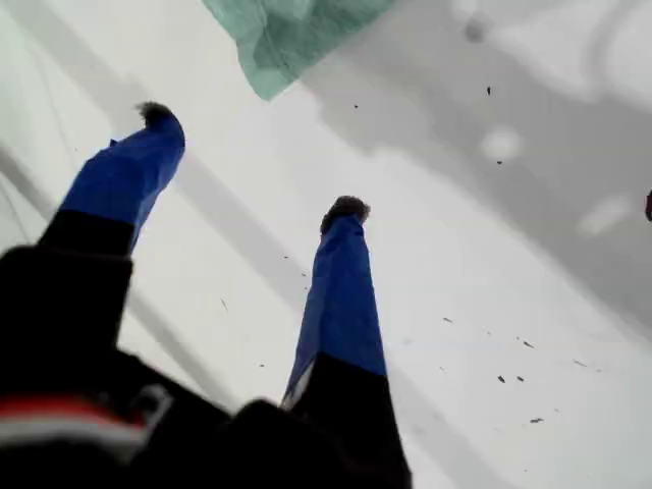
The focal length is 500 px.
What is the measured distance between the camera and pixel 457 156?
196mm

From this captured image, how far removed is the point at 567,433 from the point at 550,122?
14.1cm

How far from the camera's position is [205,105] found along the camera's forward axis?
0.25 meters

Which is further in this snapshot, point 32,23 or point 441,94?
point 32,23

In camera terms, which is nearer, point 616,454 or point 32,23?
point 616,454

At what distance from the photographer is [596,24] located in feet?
0.50

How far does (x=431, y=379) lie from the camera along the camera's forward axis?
0.25 metres

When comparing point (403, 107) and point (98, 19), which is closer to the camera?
point (403, 107)

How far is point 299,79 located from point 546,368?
0.16 meters

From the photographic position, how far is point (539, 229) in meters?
0.19

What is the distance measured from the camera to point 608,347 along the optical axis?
198 millimetres

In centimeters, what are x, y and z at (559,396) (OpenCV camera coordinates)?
(10.3, 6.6, 21.9)

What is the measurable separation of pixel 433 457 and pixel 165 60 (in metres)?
0.26

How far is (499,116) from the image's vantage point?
0.18 m

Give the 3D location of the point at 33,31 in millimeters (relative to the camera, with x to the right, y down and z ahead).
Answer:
(-170, -126, 297)

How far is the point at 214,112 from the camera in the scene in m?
0.25

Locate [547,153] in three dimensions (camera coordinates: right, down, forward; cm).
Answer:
(8.0, -3.2, 17.8)

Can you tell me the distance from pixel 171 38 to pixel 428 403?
0.23m

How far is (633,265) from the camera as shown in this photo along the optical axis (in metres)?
0.18

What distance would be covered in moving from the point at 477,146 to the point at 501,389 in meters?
0.12

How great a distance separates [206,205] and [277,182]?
0.194 feet
